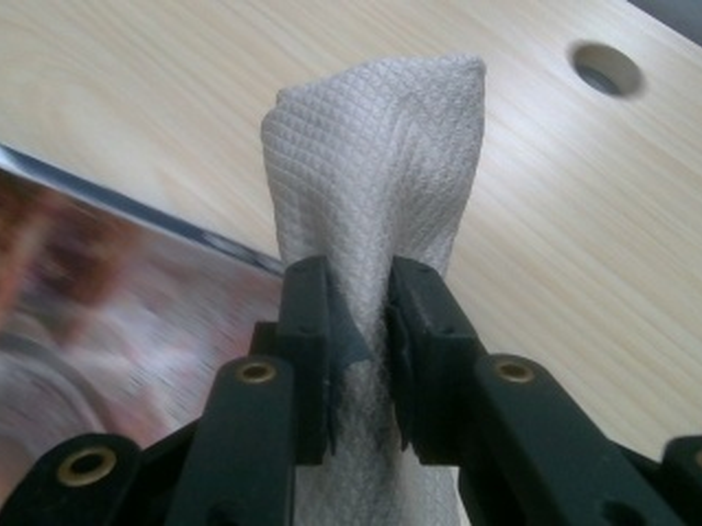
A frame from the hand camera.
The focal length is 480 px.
Q1. Estimate the distance between the camera and the blurred magazine cover at <14, 329>.
A1. Approximately 15.5cm

Q2. What's the depth to the cloth at <376, 165>?
A2. Approximately 10.1cm

Q3. Length of the straight line joining point <444, 246> and the blurred magazine cover at <14, 329>?
A3. Approximately 14.6cm

Q4. If I'm looking through this camera, how far away is point <538, 163>?
A4. Approximately 25.9cm

Q5. Quick one: point <240, 404> nearer the lens than point <156, 402>? (Y/N)
A5. Y

Q6. What distance is point <444, 246> from the camera at?
A6. Approximately 12.9cm

Q7. Which is nearer to the camera, would you say: point <121, 270> or point <290, 123>?
A7. Point <290, 123>

